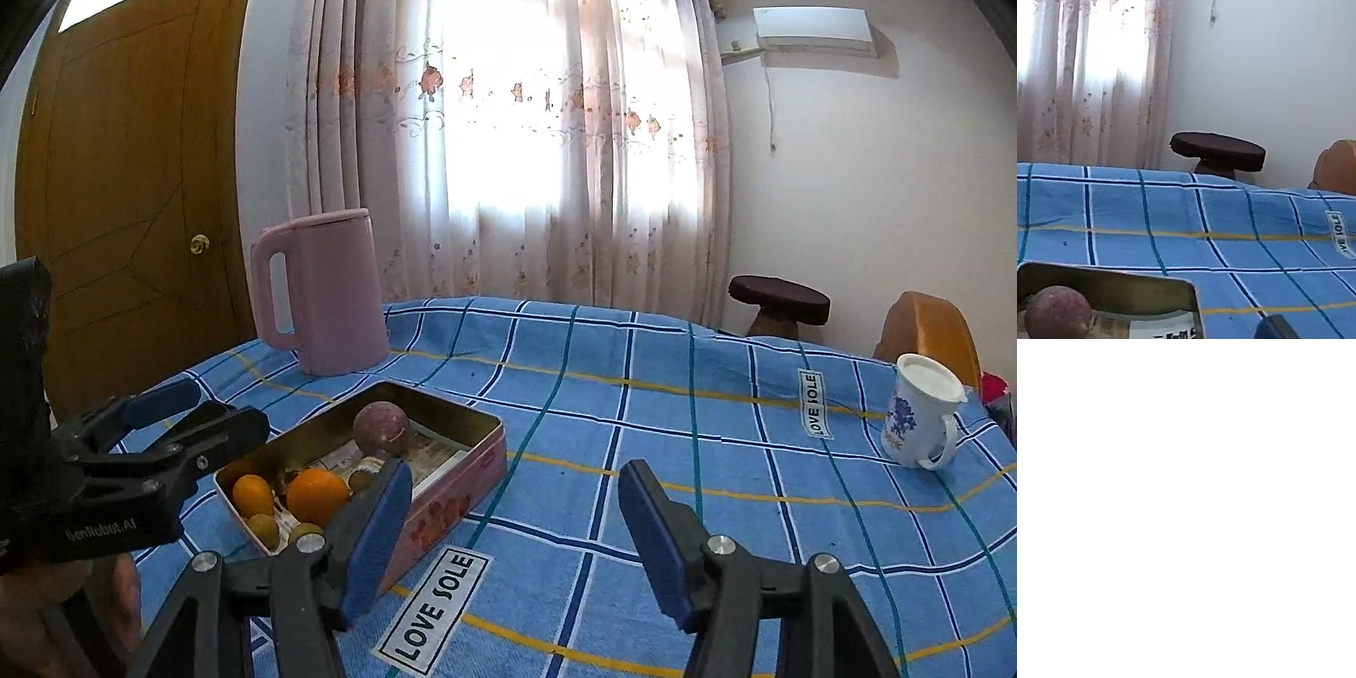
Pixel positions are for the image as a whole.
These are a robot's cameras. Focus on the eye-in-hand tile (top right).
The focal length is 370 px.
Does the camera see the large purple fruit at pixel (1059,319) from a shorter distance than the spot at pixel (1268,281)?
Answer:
Yep
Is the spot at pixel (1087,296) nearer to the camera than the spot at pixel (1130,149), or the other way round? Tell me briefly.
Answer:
The spot at pixel (1087,296) is closest.
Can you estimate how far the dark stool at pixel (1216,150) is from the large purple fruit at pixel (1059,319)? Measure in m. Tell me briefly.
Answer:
approx 2.00 m
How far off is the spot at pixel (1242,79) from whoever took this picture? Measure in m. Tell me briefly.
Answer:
Roughly 2.65 m from the viewpoint.
